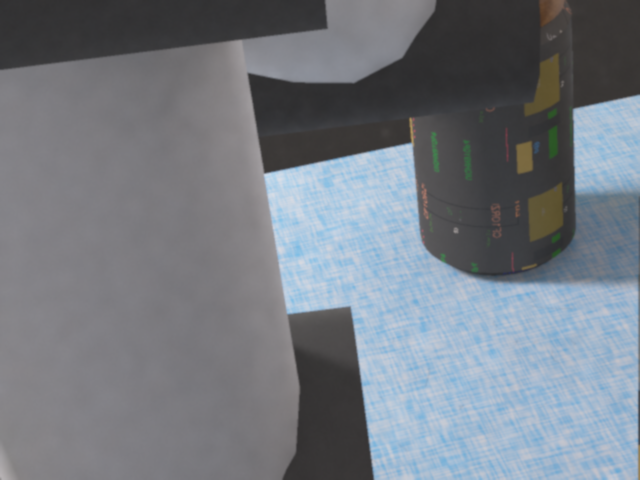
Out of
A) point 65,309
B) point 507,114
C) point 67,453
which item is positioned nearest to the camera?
point 65,309

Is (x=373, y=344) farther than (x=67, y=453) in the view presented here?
Yes

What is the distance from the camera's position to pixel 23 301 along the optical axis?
0.301 metres

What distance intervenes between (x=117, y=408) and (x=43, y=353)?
25mm

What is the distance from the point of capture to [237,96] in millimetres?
305

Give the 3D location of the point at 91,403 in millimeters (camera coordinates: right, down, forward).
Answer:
(-47, 34, 330)

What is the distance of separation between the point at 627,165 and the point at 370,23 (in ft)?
1.485

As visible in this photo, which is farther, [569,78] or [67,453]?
[569,78]

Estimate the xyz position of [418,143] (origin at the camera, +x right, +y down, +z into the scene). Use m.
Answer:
(0.047, -0.046, 0.768)

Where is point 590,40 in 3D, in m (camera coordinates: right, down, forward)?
(0.203, -0.150, 1.210)

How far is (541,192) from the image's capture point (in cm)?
76.1

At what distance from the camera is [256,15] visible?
0.792 ft

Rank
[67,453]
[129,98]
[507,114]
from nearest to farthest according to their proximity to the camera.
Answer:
[129,98], [67,453], [507,114]

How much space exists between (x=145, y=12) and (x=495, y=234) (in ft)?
1.785

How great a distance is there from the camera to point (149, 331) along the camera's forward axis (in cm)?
31.6

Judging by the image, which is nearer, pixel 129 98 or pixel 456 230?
pixel 129 98

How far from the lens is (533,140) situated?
2.439 feet

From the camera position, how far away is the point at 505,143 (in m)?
0.740

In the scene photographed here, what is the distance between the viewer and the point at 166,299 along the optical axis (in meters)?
0.313

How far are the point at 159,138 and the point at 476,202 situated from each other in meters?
0.489

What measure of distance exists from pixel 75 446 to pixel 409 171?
55.1cm

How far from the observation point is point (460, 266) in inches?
30.94

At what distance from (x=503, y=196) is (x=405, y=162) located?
0.138m
